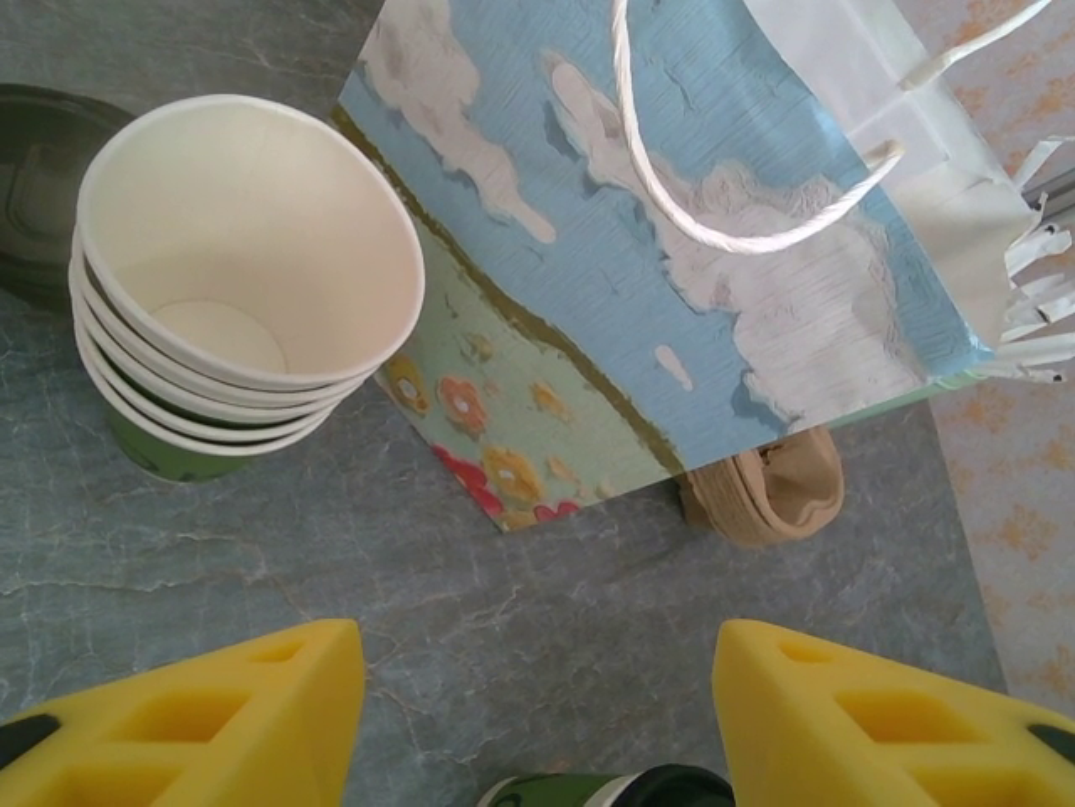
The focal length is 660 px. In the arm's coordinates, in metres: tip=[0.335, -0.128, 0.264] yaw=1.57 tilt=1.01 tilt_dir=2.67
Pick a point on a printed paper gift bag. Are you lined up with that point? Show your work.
Printed paper gift bag: at (672, 254)
Where the gripper would land if lowered straight down: (210, 676)
Offset right in the picture: about 0.084 m
Offset up in the picture: about 0.125 m
Picture right, in the arm's axes = (cos(yaw), sin(yaw)) = (cos(1.57), sin(1.57)) = (0.001, 1.000)
Picture up, in the arm's axes = (-sin(yaw), cos(yaw)) = (-1.000, 0.001)
Move = offset right * picture right + offset up * picture up = 0.084 * (0.001, 1.000) + 0.125 * (-1.000, 0.001) = (-0.125, 0.084) m
New position = tip + move = (0.335, -0.128) + (-0.125, 0.084) = (0.210, -0.044) m
Distance to move = sqrt((-0.125)^2 + 0.084^2) = 0.151 m
Lined up (within 0.02 m)? 0.151 >= 0.02, so no
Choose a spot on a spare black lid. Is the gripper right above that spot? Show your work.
Spare black lid: at (37, 168)
Where the gripper would land if lowered straight down: (210, 676)
Offset right in the picture: about -0.106 m
Offset up in the picture: about 0.191 m
Picture right, in the arm's axes = (cos(yaw), sin(yaw)) = (cos(1.57), sin(1.57)) = (0.001, 1.000)
Picture up, in the arm's axes = (-sin(yaw), cos(yaw)) = (-1.000, 0.001)
Move = offset right * picture right + offset up * picture up = -0.106 * (0.001, 1.000) + 0.191 * (-1.000, 0.001) = (-0.191, -0.106) m
New position = tip + move = (0.335, -0.128) + (-0.191, -0.106) = (0.144, -0.234) m
Distance to move = sqrt((-0.191)^2 + (-0.106)^2) = 0.218 m
Lined up (within 0.02 m)? 0.218 >= 0.02, so no
